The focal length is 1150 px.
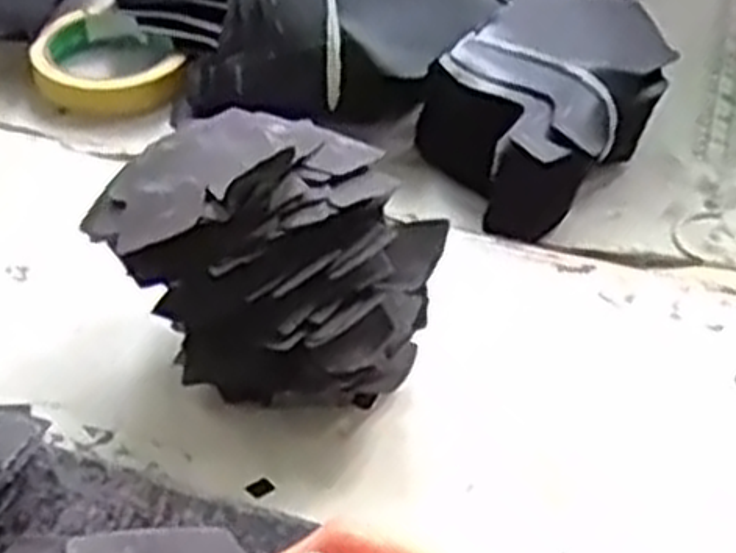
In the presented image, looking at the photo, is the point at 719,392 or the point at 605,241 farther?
the point at 605,241

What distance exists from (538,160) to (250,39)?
6.93 inches

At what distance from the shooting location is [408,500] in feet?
1.496

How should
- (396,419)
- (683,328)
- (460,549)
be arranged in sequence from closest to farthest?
(460,549)
(396,419)
(683,328)

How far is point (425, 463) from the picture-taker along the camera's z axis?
472 mm

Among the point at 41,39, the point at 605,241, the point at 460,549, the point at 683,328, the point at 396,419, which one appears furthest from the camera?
the point at 41,39

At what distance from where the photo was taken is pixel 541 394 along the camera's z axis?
50.2cm

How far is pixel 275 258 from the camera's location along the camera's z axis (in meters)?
0.453

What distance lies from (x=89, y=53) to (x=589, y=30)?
300 mm

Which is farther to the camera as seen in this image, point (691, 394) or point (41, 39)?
point (41, 39)

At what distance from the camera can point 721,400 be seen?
19.92 inches

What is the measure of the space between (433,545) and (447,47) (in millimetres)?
304

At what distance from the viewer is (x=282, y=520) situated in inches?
16.50

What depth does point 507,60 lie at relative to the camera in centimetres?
63.0

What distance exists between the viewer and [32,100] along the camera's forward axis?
2.217 feet

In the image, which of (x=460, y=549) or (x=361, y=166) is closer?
(x=460, y=549)

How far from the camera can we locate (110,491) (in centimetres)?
42.0

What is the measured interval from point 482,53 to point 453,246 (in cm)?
12.7

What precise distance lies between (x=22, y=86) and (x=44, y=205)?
13.1 centimetres

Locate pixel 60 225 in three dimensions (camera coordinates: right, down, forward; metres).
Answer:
(-0.154, -0.025, 0.568)

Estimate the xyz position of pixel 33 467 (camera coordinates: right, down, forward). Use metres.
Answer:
(-0.126, 0.072, 0.424)

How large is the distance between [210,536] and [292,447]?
129mm

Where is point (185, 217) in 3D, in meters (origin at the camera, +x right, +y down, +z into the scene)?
(-0.072, -0.023, 0.449)
